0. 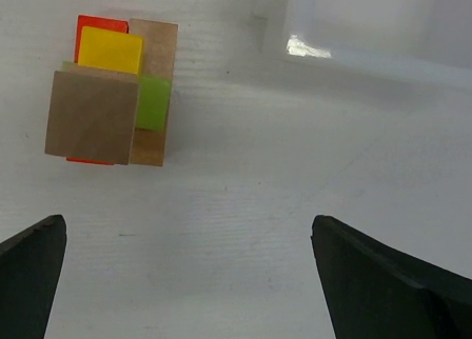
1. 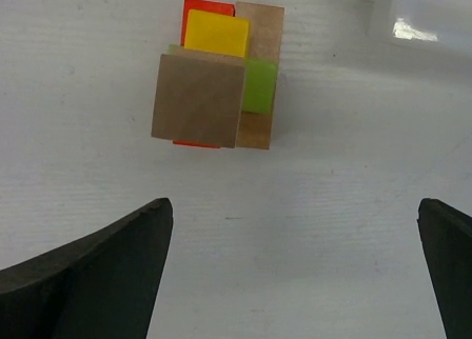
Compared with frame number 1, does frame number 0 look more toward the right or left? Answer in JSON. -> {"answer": "right"}
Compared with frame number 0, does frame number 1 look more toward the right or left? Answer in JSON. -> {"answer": "left"}
